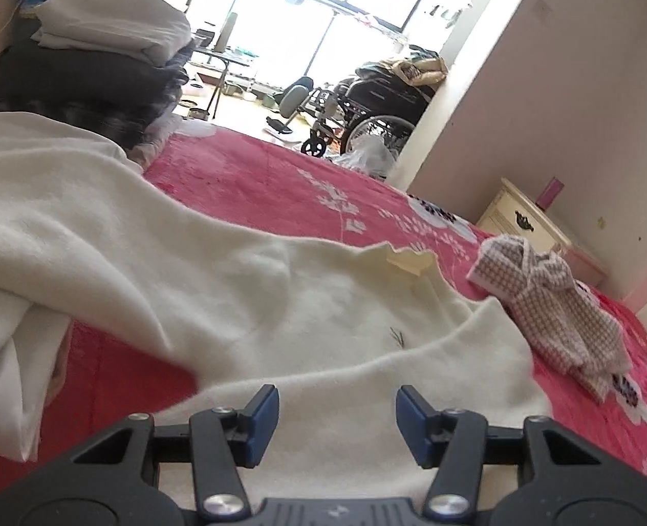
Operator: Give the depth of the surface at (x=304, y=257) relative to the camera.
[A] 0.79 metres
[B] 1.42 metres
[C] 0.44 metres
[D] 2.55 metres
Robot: C
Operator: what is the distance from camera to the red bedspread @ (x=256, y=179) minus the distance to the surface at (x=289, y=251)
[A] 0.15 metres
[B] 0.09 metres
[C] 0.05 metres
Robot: A
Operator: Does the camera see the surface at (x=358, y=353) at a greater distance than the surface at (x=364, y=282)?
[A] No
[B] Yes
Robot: A
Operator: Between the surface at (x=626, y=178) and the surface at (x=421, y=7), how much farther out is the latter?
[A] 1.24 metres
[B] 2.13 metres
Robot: A
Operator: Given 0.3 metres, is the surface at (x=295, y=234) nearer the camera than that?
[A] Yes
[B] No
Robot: B
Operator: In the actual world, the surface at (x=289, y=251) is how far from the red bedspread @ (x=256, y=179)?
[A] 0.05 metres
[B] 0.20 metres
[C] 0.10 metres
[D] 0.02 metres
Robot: B
